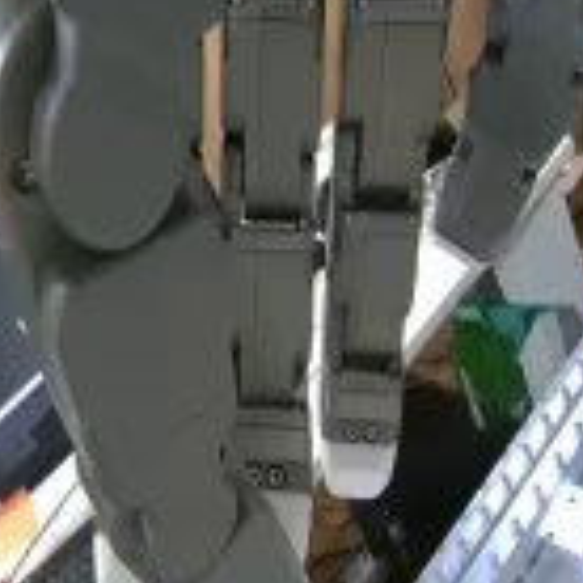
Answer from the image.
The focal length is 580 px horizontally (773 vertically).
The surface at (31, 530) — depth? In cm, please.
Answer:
84.4 cm
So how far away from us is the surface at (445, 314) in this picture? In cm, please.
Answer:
79.6 cm
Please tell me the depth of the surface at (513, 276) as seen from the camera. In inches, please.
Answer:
36.2 in
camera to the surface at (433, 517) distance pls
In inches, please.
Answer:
37.6 in
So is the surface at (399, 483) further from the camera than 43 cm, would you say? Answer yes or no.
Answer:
yes
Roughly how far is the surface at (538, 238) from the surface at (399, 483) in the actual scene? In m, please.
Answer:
0.380 m
